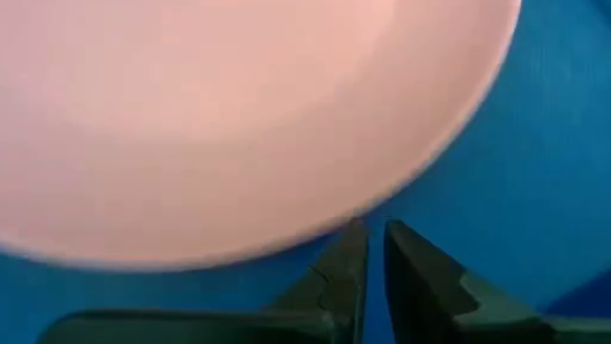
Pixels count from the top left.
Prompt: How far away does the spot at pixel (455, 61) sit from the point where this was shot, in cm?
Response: 12.0 cm

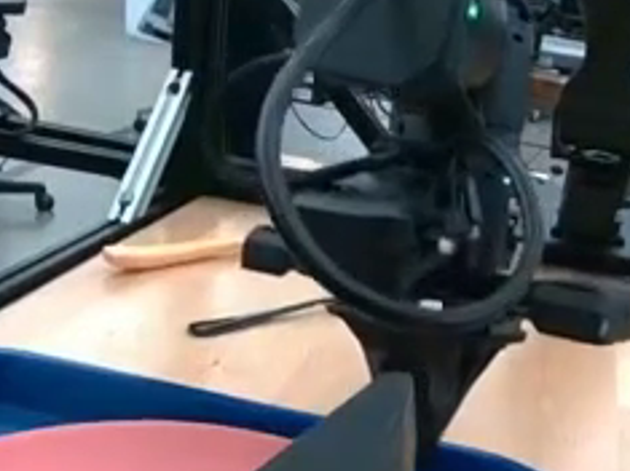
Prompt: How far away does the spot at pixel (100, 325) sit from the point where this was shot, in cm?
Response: 53.8 cm

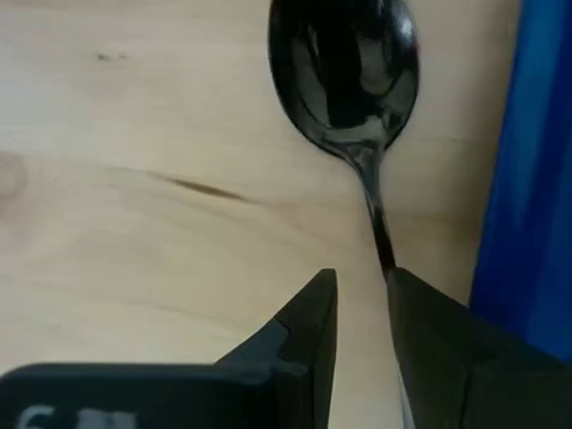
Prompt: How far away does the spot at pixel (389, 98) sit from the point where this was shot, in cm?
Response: 11.3 cm

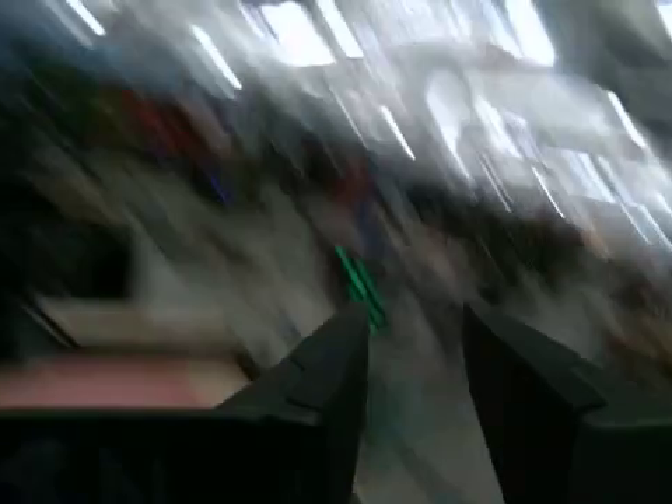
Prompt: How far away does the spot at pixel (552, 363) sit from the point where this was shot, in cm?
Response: 7.3 cm

